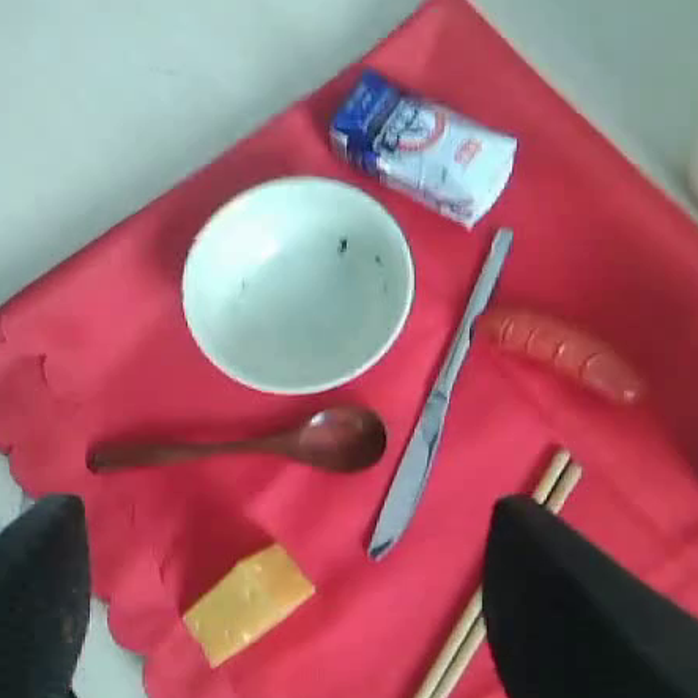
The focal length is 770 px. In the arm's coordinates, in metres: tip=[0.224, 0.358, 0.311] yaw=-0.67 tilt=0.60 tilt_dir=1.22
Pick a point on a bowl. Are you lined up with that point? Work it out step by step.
Bowl: pixel (298, 285)
Spot straight below the gripper: (391, 518)
Gap right in the image ≈ -0.056 m
Gap up in the image ≈ 0.138 m
Image right, in the arm's axes = (cos(yaw), sin(yaw)) = (cos(-0.67), sin(-0.67)) = (0.784, -0.621)
Image up, in the arm's axes = (-sin(yaw), cos(yaw)) = (0.621, 0.784)
Move = gap right × image right + gap up × image up = -0.056 × (0.784, -0.621) + 0.138 × (0.621, 0.784) = (0.042, 0.143) m
Goal = tip + move = (0.224, 0.358) + (0.042, 0.143) = (0.266, 0.501) m
Length of the move = √(0.042² + 0.143²) = 0.149 m
Lined up (within 0.02 m)? 0.149 ≥ 0.02, so no
